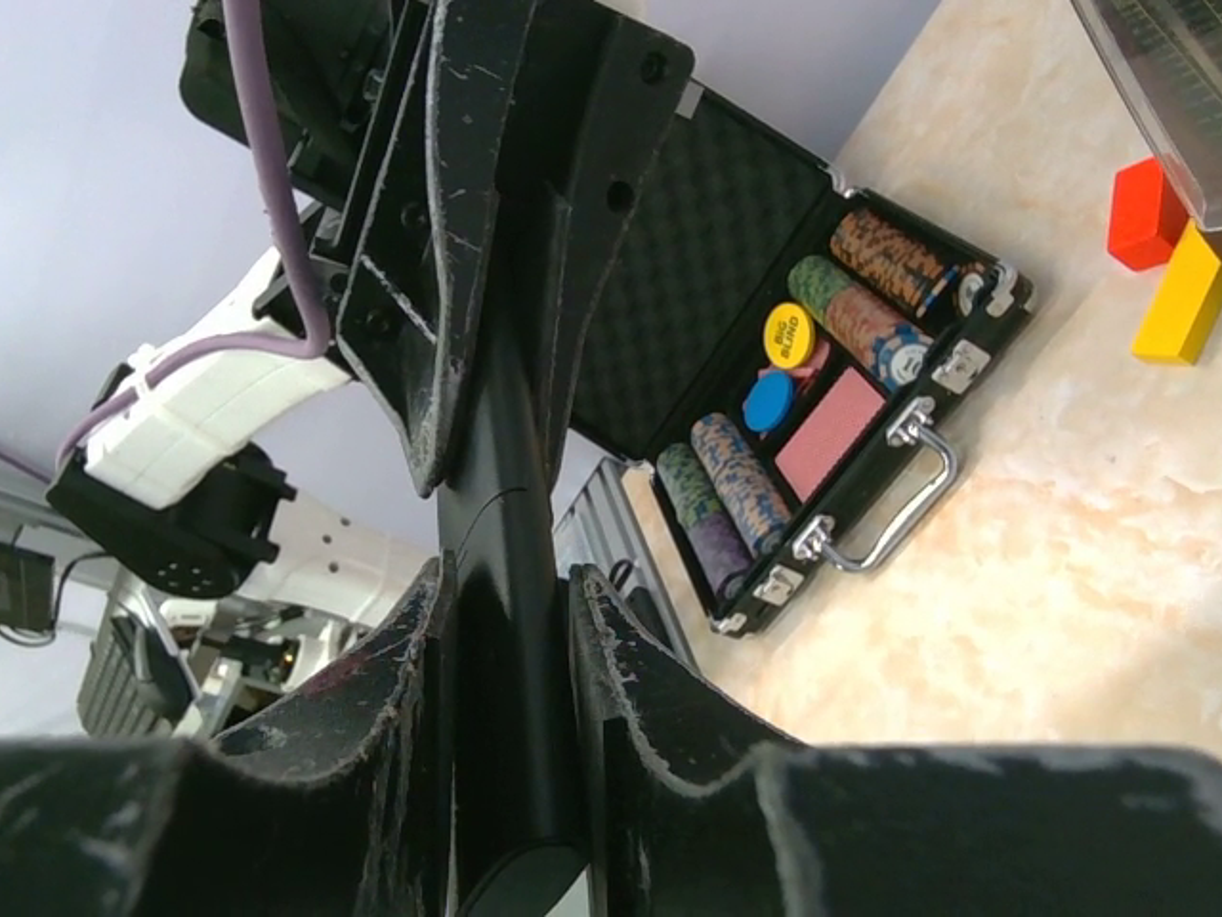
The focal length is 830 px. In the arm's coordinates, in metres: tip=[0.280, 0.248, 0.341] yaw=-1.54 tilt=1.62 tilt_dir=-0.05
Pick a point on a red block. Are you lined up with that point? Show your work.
Red block: pixel (1148, 211)
Spot straight below the gripper: right of the picture
Gap right in the picture ≈ 0.099 m (measured in the arm's xy plane; from this camera angle, the point appears left of the landing spot)
Gap up in the picture ≈ 0.294 m
Picture right, in the arm's axes = (cos(yaw), sin(yaw)) = (cos(-1.54), sin(-1.54)) = (0.031, -1.000)
Picture up, in the arm's axes = (-sin(yaw), cos(yaw)) = (1.000, 0.031)
Move = gap right · picture right + gap up · picture up = 0.099 · (0.031, -1.000) + 0.294 · (1.000, 0.031) = (0.297, -0.090) m
Goal = tip + move = (0.280, 0.248) + (0.297, -0.090) = (0.577, 0.158) m
Length of the move = √(0.297² + (-0.090)²) = 0.310 m
Lined up (within 0.02 m)? 0.310 ≥ 0.02, so no
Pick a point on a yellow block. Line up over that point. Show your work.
Yellow block: pixel (1188, 304)
Spot straight below the gripper: right of the picture
Gap right in the picture ≈ 0.082 m (measured in the arm's xy plane; from this camera angle, the point appears left of the landing spot)
Gap up in the picture ≈ 0.241 m
Picture right, in the arm's axes = (cos(yaw), sin(yaw)) = (cos(-1.54), sin(-1.54)) = (0.031, -1.000)
Picture up, in the arm's axes = (-sin(yaw), cos(yaw)) = (1.000, 0.031)
Move = gap right · picture right + gap up · picture up = 0.082 · (0.031, -1.000) + 0.241 · (1.000, 0.031) = (0.244, -0.075) m
Goal = tip + move = (0.280, 0.248) + (0.244, -0.075) = (0.524, 0.173) m
Length of the move = √(0.244² + (-0.075)²) = 0.255 m
Already lined up (within 0.02 m)? 0.255 ≥ 0.02, so no
